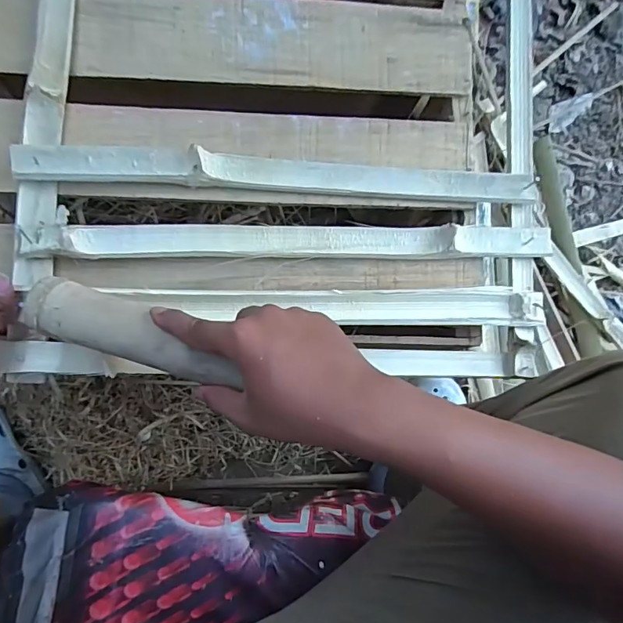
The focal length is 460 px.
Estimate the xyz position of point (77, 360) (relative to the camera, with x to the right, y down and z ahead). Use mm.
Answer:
(-202, 44, 380)

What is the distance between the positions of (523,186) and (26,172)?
475mm

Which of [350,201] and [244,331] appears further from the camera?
[350,201]

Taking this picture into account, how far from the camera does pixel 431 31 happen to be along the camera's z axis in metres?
0.505

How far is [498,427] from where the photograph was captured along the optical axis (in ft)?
0.895

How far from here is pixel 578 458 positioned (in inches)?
10.74

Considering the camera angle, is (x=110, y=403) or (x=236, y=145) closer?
(x=236, y=145)

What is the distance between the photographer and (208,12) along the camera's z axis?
1.566ft

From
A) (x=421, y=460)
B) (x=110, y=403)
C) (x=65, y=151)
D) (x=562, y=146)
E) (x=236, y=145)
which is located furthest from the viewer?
(x=562, y=146)

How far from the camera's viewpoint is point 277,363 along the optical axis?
27.6cm

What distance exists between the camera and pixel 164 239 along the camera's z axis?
0.426 meters

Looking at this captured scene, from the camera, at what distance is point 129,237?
422 millimetres

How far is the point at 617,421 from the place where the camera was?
34.3 centimetres

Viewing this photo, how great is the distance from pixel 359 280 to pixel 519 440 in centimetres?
23.1

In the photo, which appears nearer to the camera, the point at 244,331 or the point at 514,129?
the point at 244,331

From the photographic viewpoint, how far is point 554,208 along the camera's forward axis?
0.852 m

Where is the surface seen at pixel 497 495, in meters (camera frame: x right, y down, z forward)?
(0.104, 0.106, 0.256)

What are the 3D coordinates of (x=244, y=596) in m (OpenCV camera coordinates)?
(-0.072, 0.308, 0.461)

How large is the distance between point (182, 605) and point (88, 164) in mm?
448

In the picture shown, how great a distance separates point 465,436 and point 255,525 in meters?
0.332

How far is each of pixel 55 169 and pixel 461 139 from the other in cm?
39.3

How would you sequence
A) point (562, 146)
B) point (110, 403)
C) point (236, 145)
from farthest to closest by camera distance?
1. point (562, 146)
2. point (110, 403)
3. point (236, 145)

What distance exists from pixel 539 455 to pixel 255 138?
37.4 centimetres
